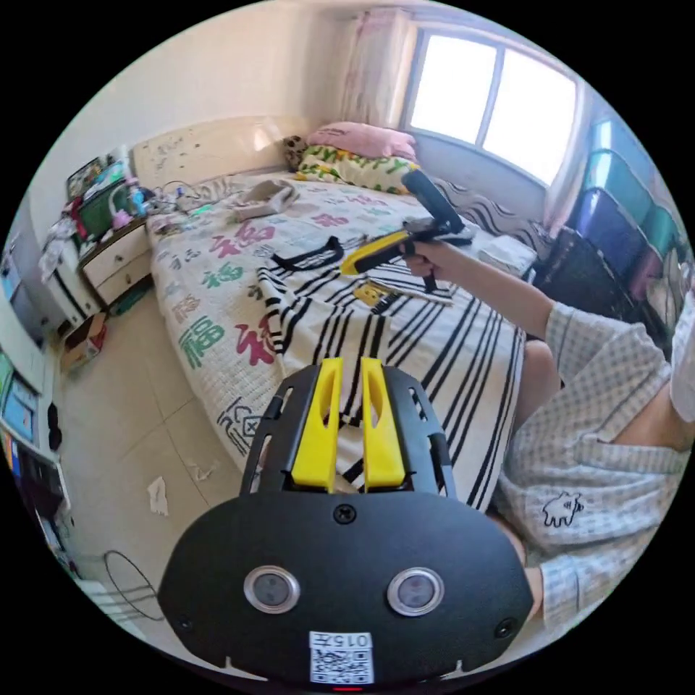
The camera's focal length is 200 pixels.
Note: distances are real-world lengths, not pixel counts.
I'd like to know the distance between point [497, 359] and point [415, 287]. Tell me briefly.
Close to 26.4 centimetres.
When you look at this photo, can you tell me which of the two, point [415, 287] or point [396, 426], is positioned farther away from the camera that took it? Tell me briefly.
Point [415, 287] is deeper.
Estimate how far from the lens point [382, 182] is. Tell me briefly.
Estimated at 111.7 centimetres.
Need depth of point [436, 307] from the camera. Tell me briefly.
It's roughly 45.7 centimetres from the lens.
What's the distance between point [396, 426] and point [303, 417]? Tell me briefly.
3.8 centimetres or so.
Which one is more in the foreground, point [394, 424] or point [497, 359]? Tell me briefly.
Point [394, 424] sits closer.
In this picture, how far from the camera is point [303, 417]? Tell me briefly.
It's 8.1 centimetres away.
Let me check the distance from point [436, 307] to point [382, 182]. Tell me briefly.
They're about 127.2 centimetres apart.
